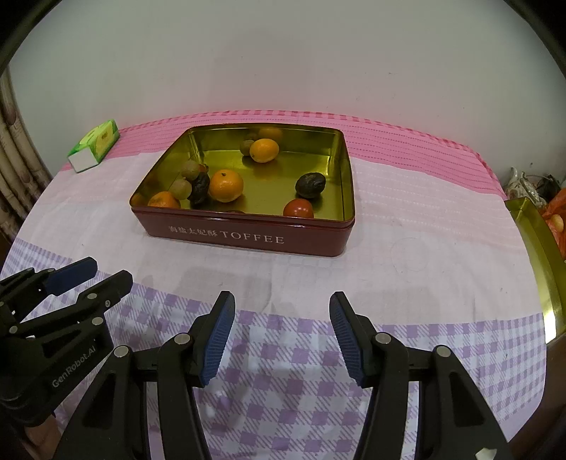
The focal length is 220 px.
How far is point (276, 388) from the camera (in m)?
0.14
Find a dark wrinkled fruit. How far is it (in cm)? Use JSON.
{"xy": [311, 184], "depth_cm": 23.8}
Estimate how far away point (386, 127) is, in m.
0.36
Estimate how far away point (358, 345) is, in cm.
7.1
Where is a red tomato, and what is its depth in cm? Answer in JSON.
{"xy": [297, 208], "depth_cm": 21.2}
